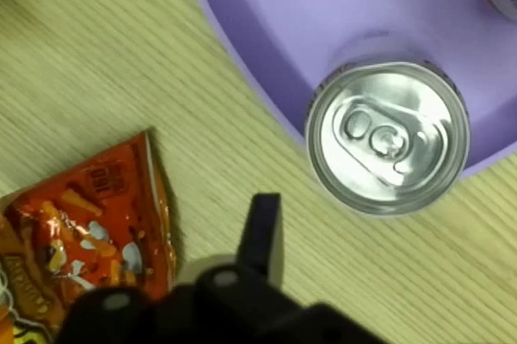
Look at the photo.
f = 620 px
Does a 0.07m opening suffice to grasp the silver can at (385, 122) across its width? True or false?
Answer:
True
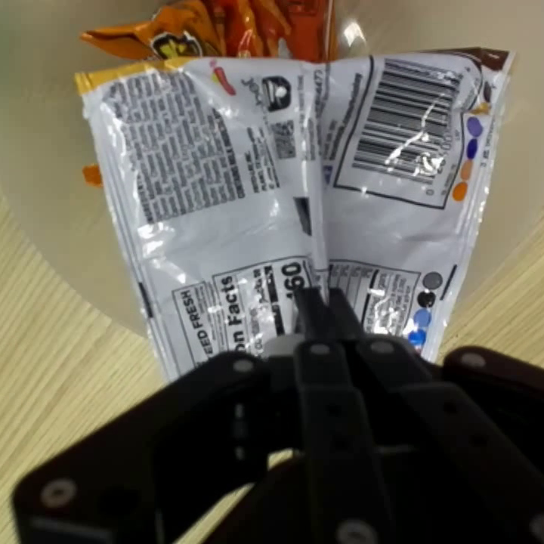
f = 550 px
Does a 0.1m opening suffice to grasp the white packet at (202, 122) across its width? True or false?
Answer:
True
